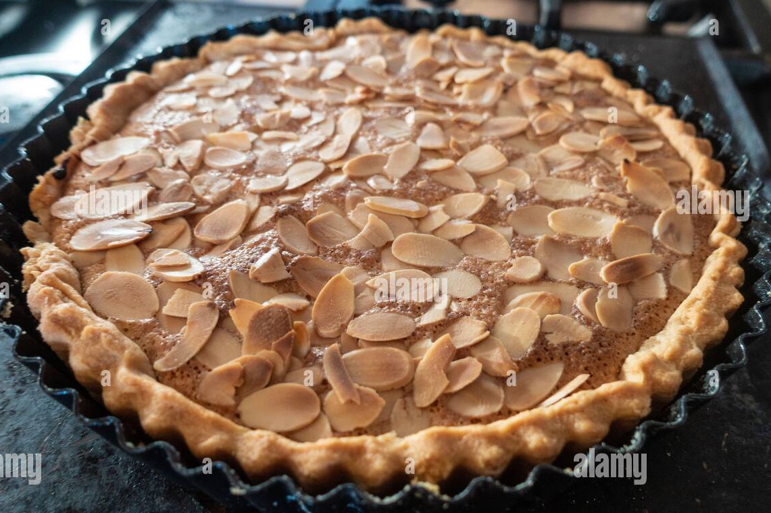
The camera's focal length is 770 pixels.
How far apart, point to point, are the toasted almond flake at column 280, row 408 and the bakewell tart at column 382, row 256? A rough figure will do. 7 centimetres
How much does the golden brown pastry crust at column 376, row 450 measure along its longest side? A rough figure will do. 20 centimetres
Need to know how long the bakewell tart at column 382, row 256 is before moving on. A rough figure will do. 24 centimetres
Which is the more distant of the bakewell tart at column 382, row 256 and the toasted almond flake at column 280, row 408? The bakewell tart
